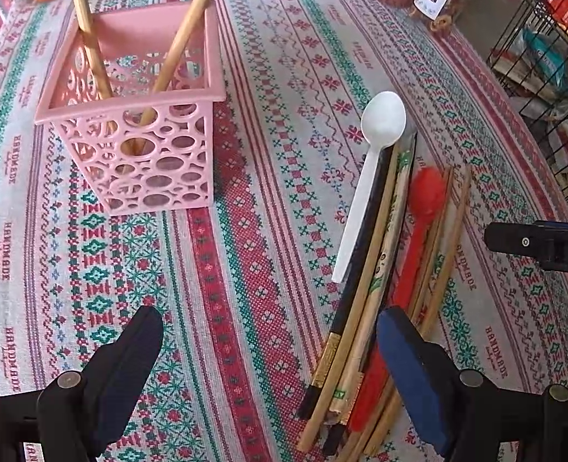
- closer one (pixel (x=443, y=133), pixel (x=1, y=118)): pixel (x=1, y=118)
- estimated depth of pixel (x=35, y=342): 15.4 cm
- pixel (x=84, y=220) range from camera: 18.8 cm
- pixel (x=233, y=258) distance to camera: 19.8 cm
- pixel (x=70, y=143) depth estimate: 12.2 cm
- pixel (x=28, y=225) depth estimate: 17.8 cm
